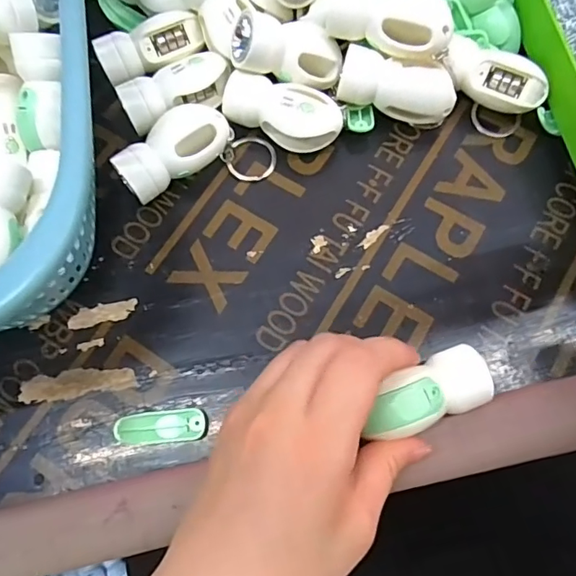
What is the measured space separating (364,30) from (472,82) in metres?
0.07

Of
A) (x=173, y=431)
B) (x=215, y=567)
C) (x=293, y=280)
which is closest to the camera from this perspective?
(x=215, y=567)

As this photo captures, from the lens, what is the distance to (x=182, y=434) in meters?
0.25

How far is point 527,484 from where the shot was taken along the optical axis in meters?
0.35

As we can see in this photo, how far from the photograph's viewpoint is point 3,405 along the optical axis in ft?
0.83

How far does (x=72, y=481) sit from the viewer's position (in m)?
0.24

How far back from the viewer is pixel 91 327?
0.875 feet

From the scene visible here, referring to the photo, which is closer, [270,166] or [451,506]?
[270,166]

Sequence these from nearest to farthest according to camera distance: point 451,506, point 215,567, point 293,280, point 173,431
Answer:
point 215,567
point 173,431
point 293,280
point 451,506

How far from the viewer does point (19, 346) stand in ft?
0.86

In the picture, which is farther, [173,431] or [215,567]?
[173,431]

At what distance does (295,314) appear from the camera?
267mm

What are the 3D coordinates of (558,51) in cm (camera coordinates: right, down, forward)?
(14.9, -13.0, 27.2)

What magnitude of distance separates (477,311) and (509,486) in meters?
0.16

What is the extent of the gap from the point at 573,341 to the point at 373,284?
0.11 metres

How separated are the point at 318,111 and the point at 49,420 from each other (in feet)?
0.71

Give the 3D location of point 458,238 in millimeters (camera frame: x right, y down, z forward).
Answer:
(96, -28, 278)

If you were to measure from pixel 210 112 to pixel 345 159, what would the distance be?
0.272 ft

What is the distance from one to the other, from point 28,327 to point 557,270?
289 mm

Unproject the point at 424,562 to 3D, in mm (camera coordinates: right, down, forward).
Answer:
(93, 187, 339)

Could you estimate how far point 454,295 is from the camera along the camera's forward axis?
0.27m

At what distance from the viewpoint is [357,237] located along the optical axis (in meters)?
0.28
